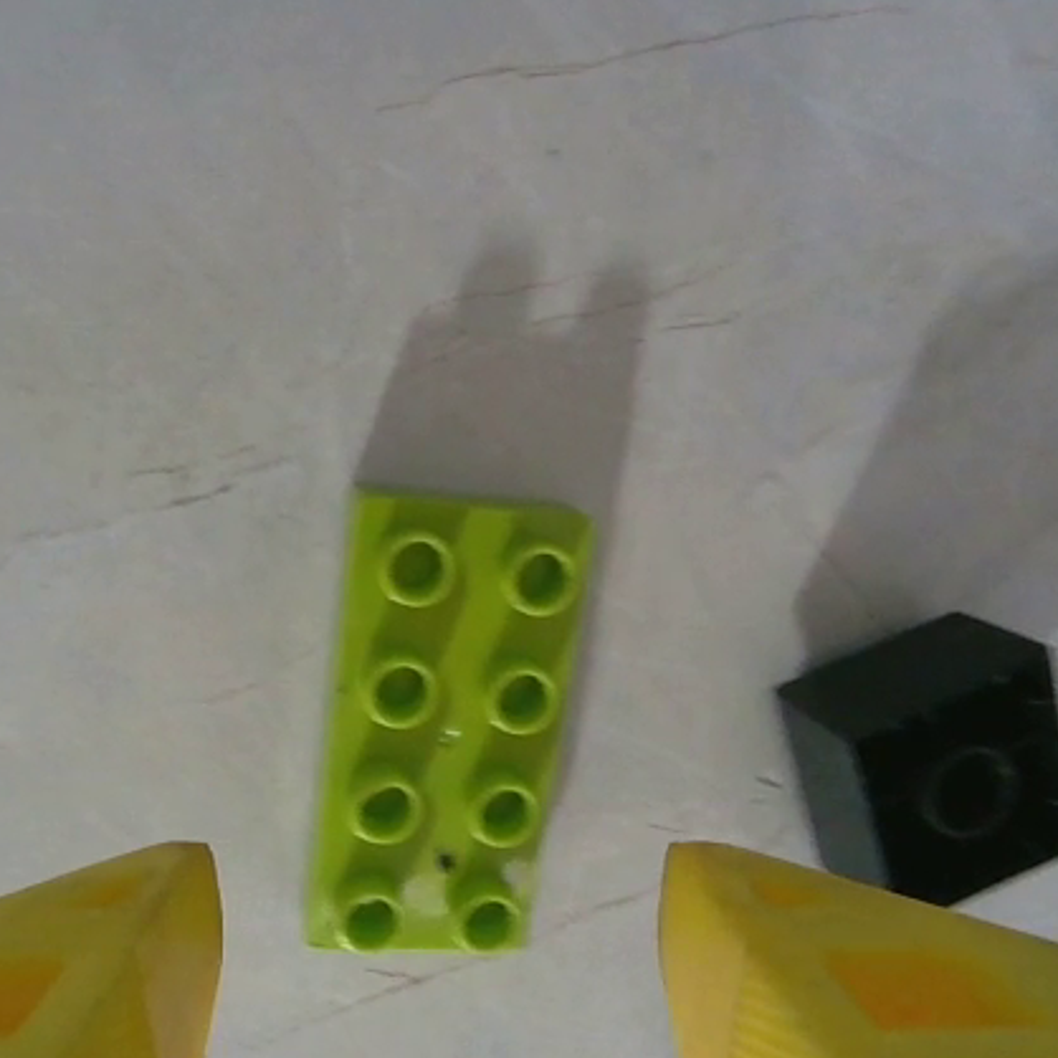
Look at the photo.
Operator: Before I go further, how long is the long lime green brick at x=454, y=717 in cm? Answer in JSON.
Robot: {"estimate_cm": 6.2}
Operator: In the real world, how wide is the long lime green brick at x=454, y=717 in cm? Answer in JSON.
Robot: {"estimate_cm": 3.1}
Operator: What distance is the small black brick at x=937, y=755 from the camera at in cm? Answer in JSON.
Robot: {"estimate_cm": 13.2}
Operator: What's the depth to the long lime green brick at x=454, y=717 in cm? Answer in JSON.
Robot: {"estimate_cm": 13.0}
